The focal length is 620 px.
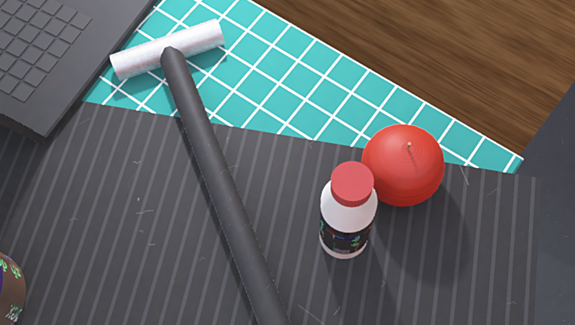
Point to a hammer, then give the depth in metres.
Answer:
[214, 167], 0.555 metres

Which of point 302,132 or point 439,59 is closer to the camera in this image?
point 302,132

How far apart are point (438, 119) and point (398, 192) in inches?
4.59

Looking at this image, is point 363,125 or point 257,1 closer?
point 363,125

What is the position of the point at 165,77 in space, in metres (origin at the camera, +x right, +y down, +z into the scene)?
(-0.119, -0.083, 0.608)

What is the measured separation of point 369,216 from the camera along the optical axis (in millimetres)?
461

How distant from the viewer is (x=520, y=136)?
1.027 m

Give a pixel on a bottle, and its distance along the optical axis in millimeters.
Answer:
[347, 210], 447 millimeters

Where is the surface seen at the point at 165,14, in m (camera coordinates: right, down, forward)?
(-0.127, -0.155, 0.656)

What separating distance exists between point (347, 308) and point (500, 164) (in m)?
0.196

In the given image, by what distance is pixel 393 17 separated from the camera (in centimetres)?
98.8

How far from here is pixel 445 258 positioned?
54.0 centimetres

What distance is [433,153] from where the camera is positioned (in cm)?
51.5

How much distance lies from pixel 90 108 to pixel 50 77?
51 mm

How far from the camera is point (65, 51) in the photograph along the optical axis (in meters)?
0.627

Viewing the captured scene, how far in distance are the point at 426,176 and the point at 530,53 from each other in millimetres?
443

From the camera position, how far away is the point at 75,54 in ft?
2.051

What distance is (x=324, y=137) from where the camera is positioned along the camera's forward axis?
592mm
